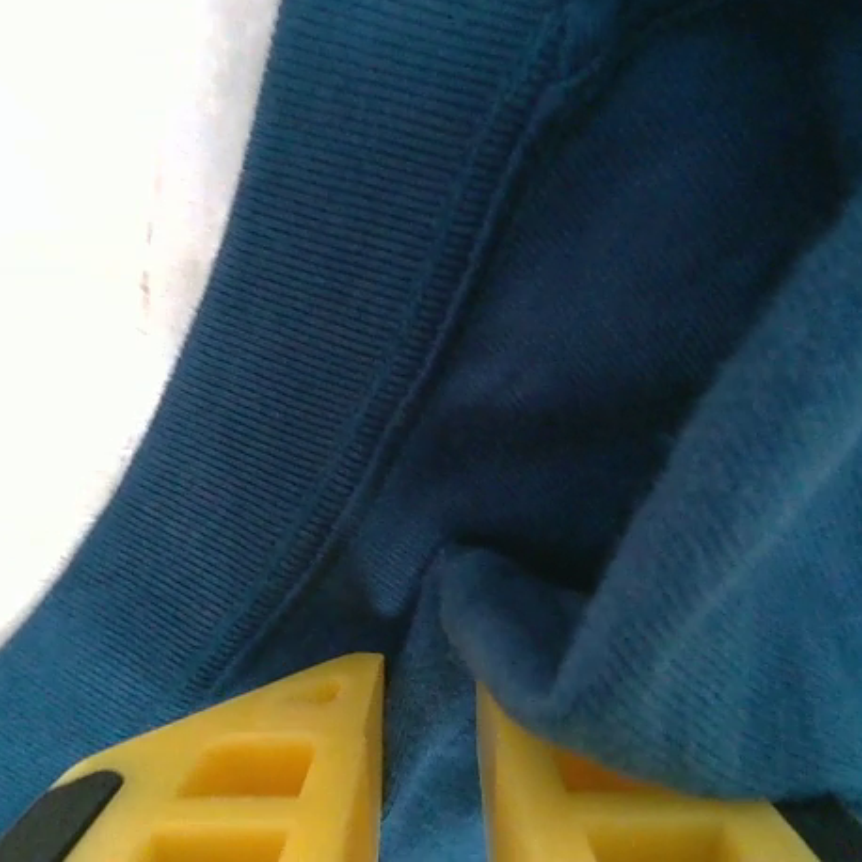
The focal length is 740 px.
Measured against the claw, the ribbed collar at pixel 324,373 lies left.
